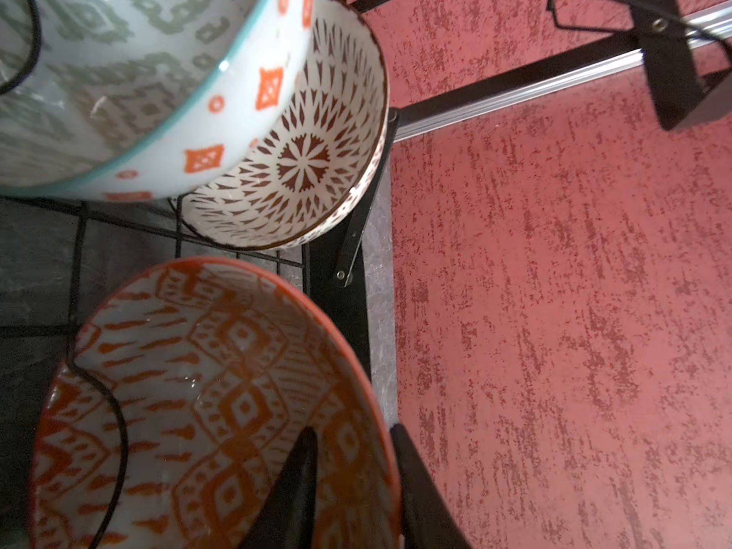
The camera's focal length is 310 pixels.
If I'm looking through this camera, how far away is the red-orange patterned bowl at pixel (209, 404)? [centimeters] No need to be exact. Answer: 13 cm.
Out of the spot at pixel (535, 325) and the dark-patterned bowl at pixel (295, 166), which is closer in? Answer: The dark-patterned bowl at pixel (295, 166).
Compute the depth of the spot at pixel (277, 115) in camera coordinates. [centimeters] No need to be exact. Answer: 8 cm.
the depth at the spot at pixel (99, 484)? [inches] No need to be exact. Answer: 4 in.
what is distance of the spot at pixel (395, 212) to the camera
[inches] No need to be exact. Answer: 25 in.
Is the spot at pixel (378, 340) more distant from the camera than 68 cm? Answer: No.
